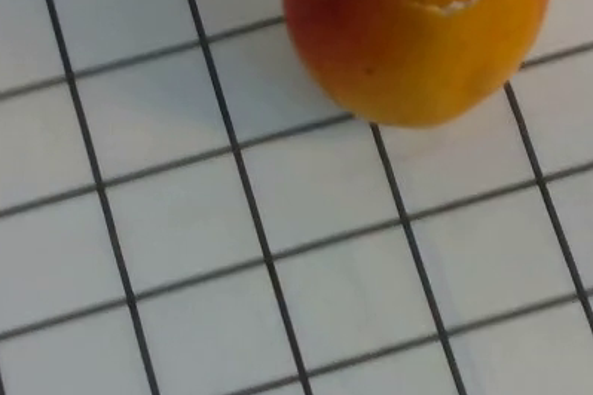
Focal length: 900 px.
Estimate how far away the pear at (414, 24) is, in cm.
30.1
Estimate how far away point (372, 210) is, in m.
0.341
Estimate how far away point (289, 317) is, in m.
0.332
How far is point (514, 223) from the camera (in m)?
0.339
